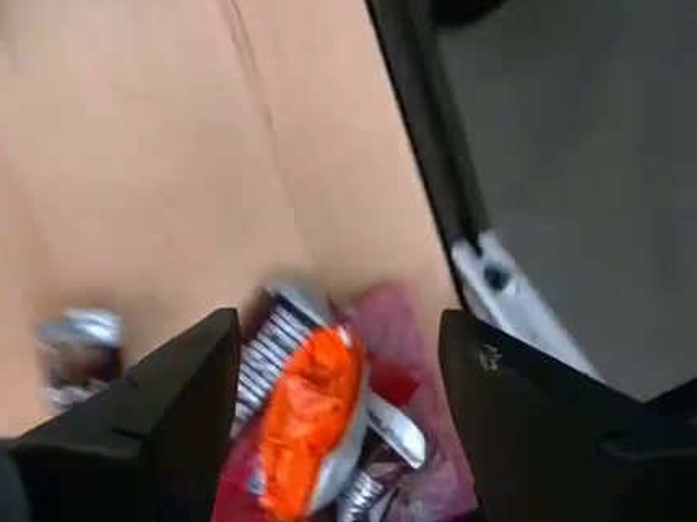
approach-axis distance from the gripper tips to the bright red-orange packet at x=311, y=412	5.5 centimeters.
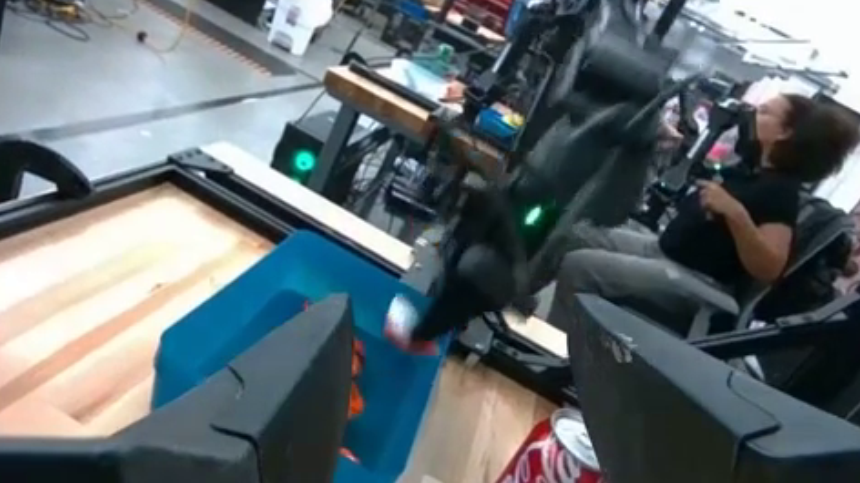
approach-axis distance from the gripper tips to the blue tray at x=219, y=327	33.4 centimeters.
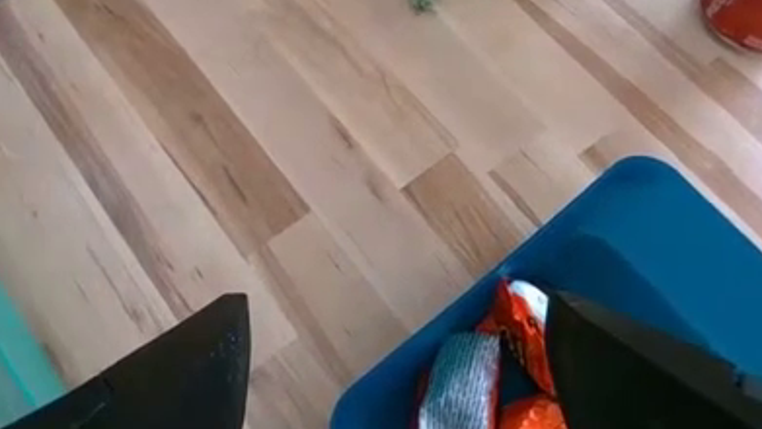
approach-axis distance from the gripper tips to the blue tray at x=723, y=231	15.1 centimeters.
